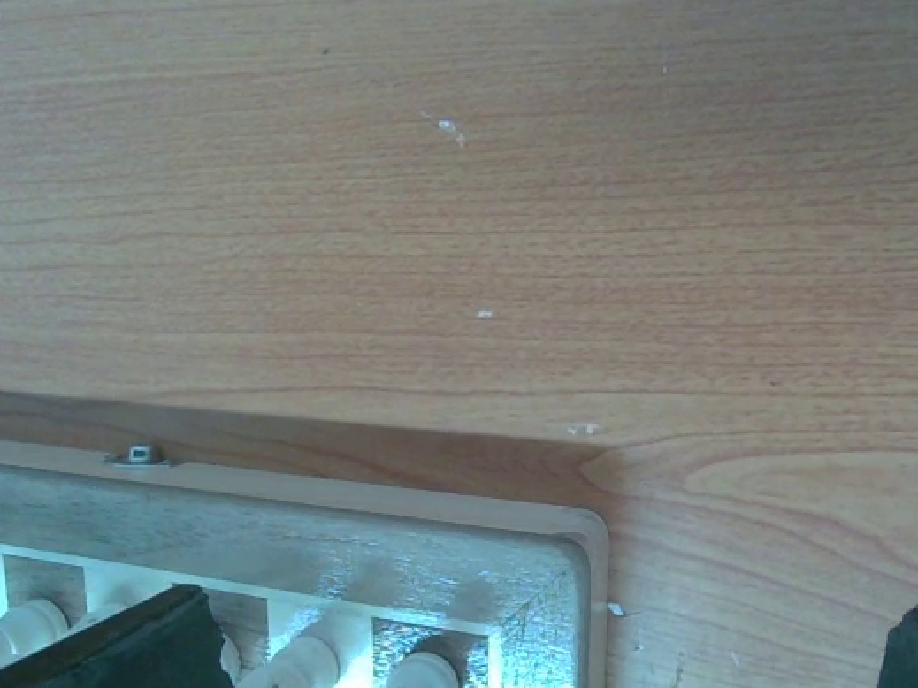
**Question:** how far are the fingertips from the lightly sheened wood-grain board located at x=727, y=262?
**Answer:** Distance from the claw tips to the lightly sheened wood-grain board is estimated at 9.9 centimetres.

